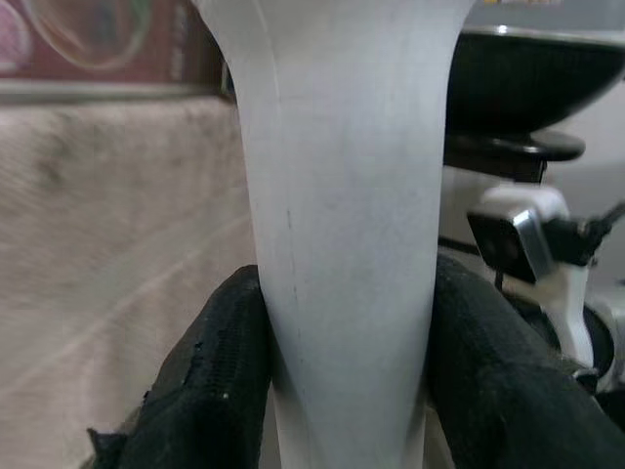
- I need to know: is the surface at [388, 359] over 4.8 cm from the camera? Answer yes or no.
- yes
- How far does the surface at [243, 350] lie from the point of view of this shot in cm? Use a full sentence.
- The camera sees the surface at [243, 350] at a depth of 7.3 cm.
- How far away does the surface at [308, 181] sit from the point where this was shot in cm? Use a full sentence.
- The surface at [308, 181] sits 6.7 cm from the camera.
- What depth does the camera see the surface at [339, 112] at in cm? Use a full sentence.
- The depth of the surface at [339, 112] is 6.3 cm.
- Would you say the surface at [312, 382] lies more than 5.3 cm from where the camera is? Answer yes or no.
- yes
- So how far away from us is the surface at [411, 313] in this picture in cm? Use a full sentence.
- The distance from the camera to the surface at [411, 313] is 7.6 cm.
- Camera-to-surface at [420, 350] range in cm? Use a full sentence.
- The surface at [420, 350] sits 8.1 cm from the camera.
